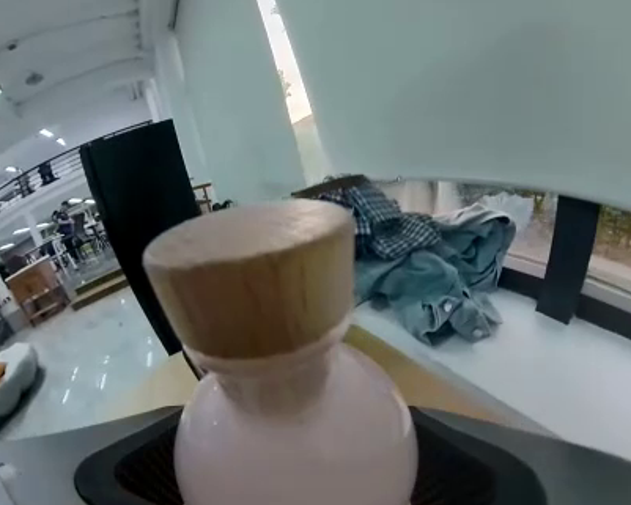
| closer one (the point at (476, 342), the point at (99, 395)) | The point at (476, 342). |
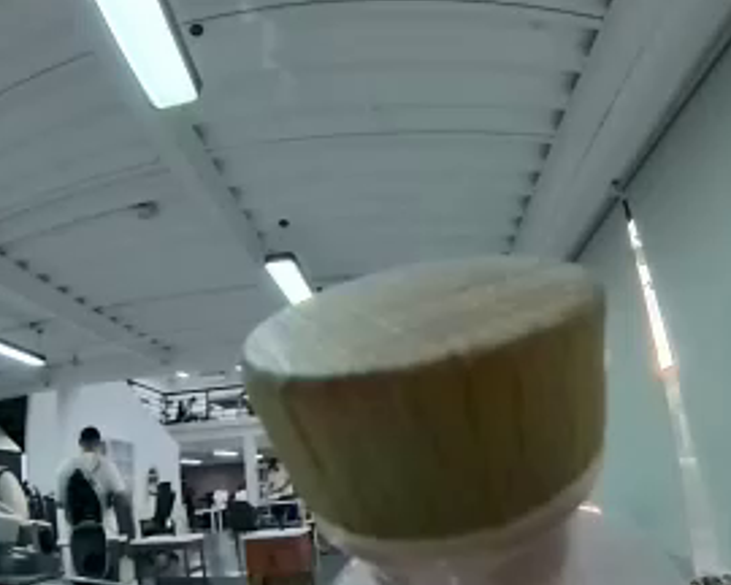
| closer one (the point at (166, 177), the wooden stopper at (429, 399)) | The wooden stopper at (429, 399). |
